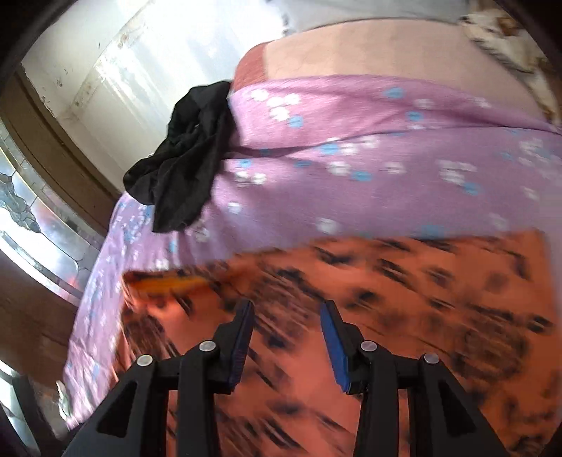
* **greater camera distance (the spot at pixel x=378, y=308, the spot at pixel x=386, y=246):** The spot at pixel x=386, y=246.
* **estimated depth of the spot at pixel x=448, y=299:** 13 cm.
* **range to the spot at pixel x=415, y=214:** 20 cm.
